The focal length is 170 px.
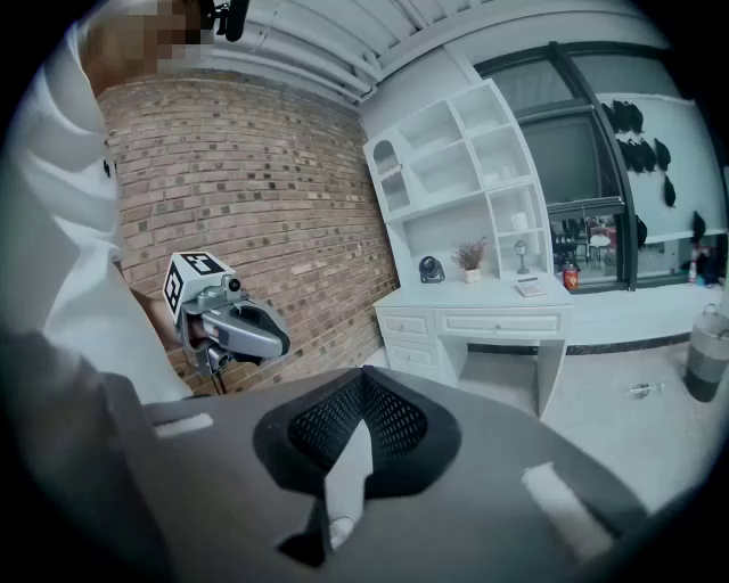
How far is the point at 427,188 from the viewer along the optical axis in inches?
46.38

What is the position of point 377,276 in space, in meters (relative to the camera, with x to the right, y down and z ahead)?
(0.088, -0.080, 1.338)

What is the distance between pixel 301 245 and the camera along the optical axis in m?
0.886

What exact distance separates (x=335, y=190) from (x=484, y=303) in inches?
43.71

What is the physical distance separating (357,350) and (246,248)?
2.921 feet

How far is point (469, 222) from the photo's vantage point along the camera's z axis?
1080mm

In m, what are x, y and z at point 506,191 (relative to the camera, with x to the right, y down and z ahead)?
(0.795, -0.537, 0.746)

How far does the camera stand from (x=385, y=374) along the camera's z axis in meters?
0.096

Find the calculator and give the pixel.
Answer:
(531,289)

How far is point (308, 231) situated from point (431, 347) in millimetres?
944

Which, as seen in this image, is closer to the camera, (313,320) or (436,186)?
(313,320)

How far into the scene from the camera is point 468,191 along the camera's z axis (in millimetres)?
1004

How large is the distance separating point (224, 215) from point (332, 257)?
613 millimetres

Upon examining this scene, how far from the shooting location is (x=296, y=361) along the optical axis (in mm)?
818

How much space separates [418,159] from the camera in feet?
3.102

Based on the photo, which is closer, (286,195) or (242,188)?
(242,188)

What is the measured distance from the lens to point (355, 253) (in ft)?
3.878
